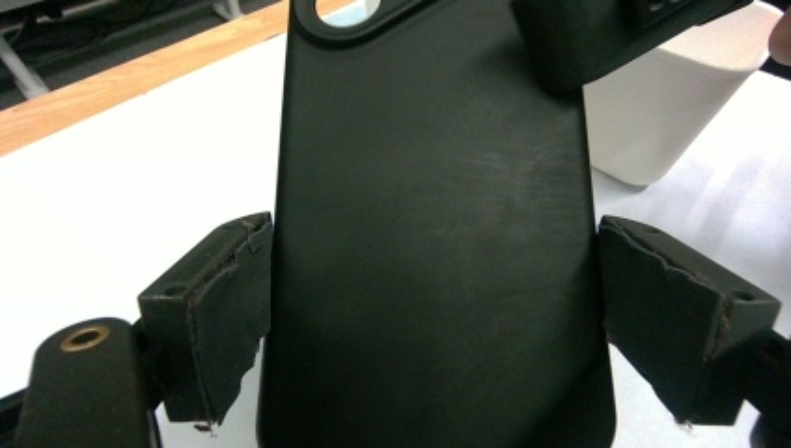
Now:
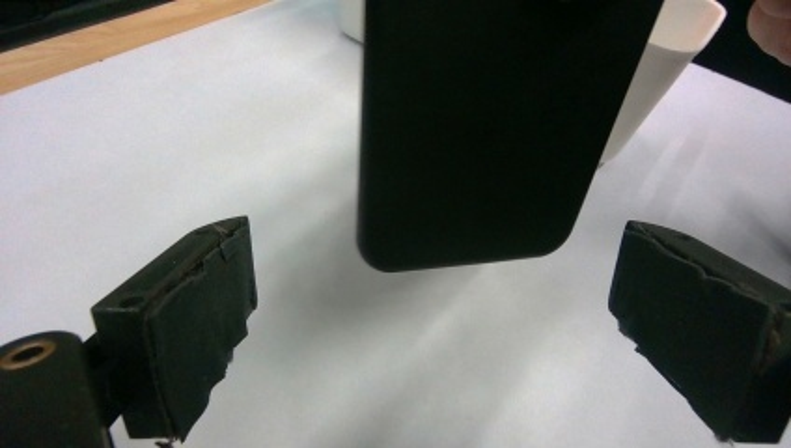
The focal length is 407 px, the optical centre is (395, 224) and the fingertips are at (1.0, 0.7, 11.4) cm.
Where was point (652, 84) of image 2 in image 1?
[700, 105]
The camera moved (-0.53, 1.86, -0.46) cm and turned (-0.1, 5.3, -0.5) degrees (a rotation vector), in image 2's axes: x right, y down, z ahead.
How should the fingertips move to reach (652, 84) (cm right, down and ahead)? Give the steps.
Same point in image 1: (700, 105)
Lens distortion: small
Without the rotation = (700, 105) rotated by (0.1, -5.3, 0.5) degrees = (646, 114)
Shift in y = 114 − 84 = 30 px
Pixels from centre = 114 − 224 = -110 px
Depth = (focal length × move down − pixels from centre × move ahead) ÷ shift = (407 × 1.86 − (-110) × (-0.46)) ÷ 30 = (757.02 − 50.6) ÷ 30 = 706.42 ÷ 30 = 23.5 cm
Right of the camera ≈ 15.0 cm
Down from the camera ≈ -8.2 cm
Offset = (right, down, depth) − fingertips = (15.0, -8.2, 23.5) − (1.0, 0.7, 11.4) = (14.0, -8.9, 12.1) cm
Between the fingers? no
